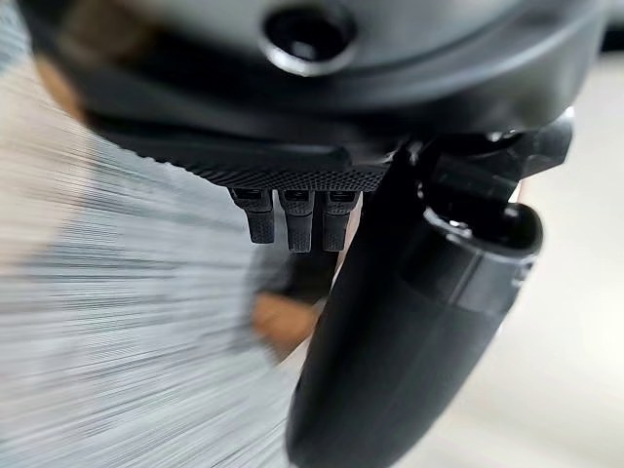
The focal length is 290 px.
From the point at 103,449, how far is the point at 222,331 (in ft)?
1.149

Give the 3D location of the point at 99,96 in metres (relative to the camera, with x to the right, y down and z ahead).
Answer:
(-0.045, -0.030, 0.058)

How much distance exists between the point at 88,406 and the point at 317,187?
31.62 inches

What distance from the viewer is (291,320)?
0.859 meters

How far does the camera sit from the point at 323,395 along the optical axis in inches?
2.70

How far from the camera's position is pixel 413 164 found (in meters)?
0.062

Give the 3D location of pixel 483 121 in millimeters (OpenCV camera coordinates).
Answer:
(29, -23, 55)

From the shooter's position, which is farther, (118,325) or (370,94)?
(118,325)

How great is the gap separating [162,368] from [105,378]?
12.5 cm

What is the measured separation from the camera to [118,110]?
0.060 metres

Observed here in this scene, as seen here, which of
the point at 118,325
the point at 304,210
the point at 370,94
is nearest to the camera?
the point at 370,94

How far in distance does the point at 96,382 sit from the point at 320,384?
2.575ft

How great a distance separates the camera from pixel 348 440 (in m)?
0.069

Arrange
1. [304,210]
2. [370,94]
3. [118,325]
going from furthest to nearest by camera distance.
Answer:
[118,325]
[304,210]
[370,94]

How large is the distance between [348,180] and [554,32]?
0.055 m

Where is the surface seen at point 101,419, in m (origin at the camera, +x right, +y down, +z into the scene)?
(-0.492, 0.382, 0.644)

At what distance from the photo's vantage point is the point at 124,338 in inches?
26.03

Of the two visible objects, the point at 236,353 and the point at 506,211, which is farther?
the point at 236,353

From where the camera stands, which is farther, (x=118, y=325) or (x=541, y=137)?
(x=118, y=325)

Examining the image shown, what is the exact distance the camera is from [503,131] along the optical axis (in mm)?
58

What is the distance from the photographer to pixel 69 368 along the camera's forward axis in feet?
1.905

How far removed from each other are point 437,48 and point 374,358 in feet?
0.184

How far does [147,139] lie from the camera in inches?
2.48
